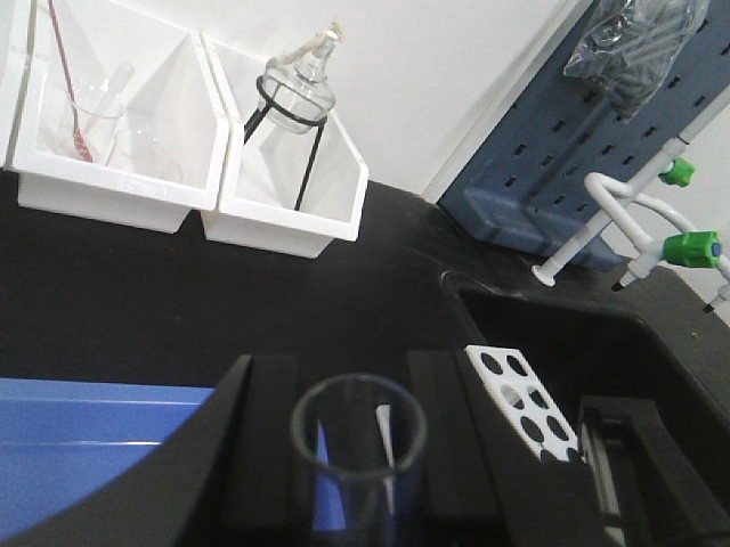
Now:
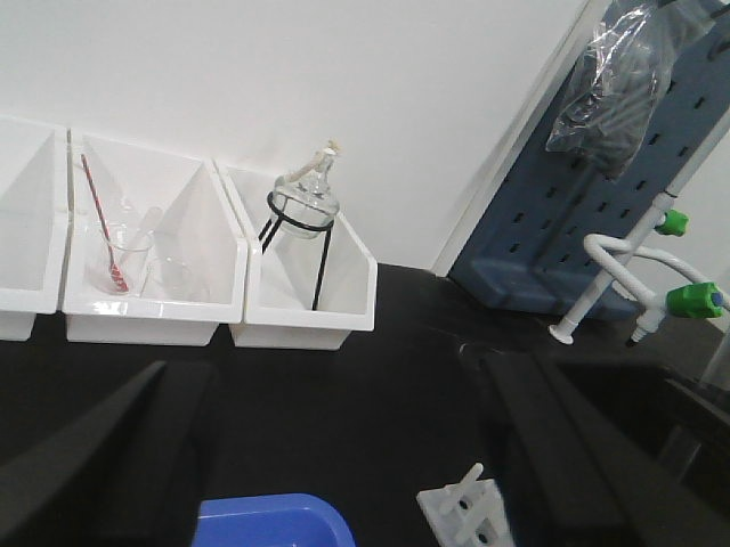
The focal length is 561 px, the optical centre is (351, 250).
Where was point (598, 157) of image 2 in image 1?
[615, 91]
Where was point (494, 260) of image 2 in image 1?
[487, 192]
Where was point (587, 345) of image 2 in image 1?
[567, 290]
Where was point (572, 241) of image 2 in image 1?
[569, 182]
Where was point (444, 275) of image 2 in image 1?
[433, 201]
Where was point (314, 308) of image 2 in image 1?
[296, 209]
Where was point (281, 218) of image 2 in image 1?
[269, 104]
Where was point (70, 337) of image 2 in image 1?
[21, 202]
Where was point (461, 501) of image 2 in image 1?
hidden
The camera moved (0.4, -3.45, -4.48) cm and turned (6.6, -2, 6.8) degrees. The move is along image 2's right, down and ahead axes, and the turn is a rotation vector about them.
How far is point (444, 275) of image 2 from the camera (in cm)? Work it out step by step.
Same point in image 1: (433, 201)
Lens distortion: small
Without the rotation = (433, 201) rotated by (-6.6, 2, -6.8) degrees = (450, 255)
Disparity in y = 255 - 275 = -20 px
Pixels from centre = 255 - 250 = 5 px
Depth = (focal length · move down - pixels from centre · move ahead) / disparity = (561 · (-3.45) - 5 · (-4.48)) / (-20) = (-1935.45 - (-22.4)) / (-20) = -1913.05 / (-20) = 95.7 cm
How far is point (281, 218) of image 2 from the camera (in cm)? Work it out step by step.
Same point in image 1: (269, 104)
Lens distortion: small
Without the rotation = (269, 104) rotated by (-6.6, 2, -6.8) degrees = (278, 181)
Disparity in y = 181 - 218 = -37 px
Pixels from centre = 181 - 250 = -69 px
Depth = (focal length · move down - pixels from centre · move ahead) / disparity = (561 · (-3.45) - (-69) · (-4.48)) / (-37) = (-1935.45 - 309.12) / (-37) = -2244.57 / (-37) = 60.7 cm
